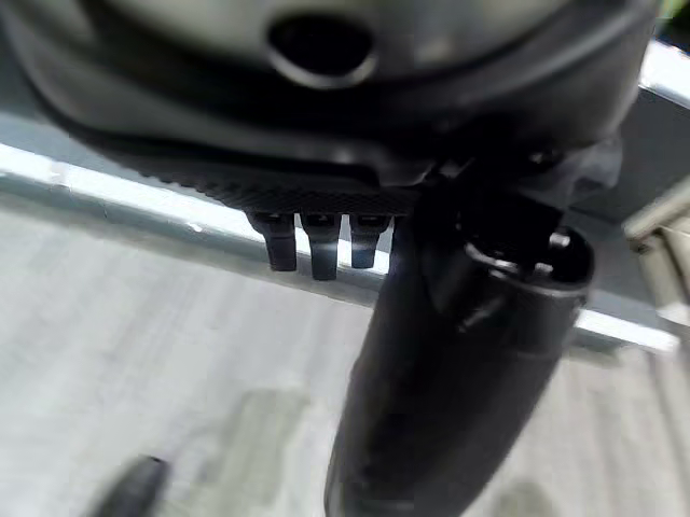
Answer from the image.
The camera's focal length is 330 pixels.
Q1. Is the point at (183, 27) nearer the camera than the point at (107, 358), or is it the reverse?
A1. The point at (183, 27)

Q2. Compute the norm of the vector from the point at (360, 262) to the point at (670, 380).
A2. ~103.6 cm

Q3. Looking at this photo, what's the depth of the point at (360, 262)?
A3. ~15.8 cm

Q4. Quick check: how far is the point at (183, 27) from the point at (83, 373)?
A4. ~54.4 cm

Q5. From where this photo was taken, how far away is the point at (635, 453)?
A5. ~73.9 cm

